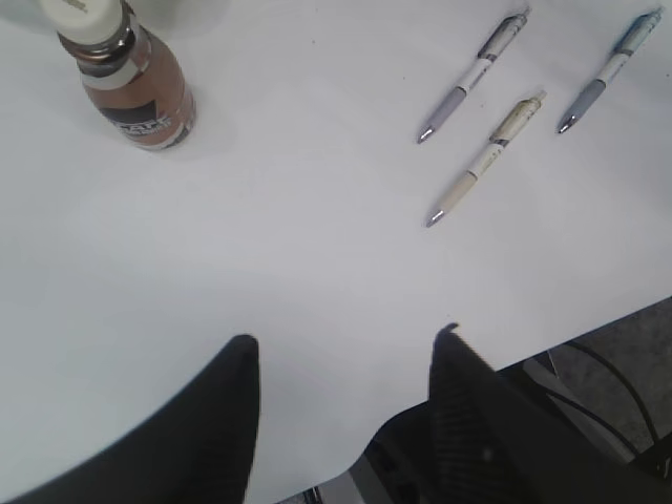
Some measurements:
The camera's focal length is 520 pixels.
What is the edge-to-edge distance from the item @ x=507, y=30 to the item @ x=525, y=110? 35 mm
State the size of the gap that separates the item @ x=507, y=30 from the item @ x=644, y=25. 71 mm
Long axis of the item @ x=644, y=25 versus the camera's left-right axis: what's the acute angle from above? 49°
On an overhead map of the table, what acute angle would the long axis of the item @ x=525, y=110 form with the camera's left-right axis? 49°
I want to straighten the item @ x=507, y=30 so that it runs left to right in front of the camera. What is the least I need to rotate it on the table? 51°
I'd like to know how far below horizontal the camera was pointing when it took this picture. 83°
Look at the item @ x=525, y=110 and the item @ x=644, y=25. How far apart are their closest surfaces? 21 mm
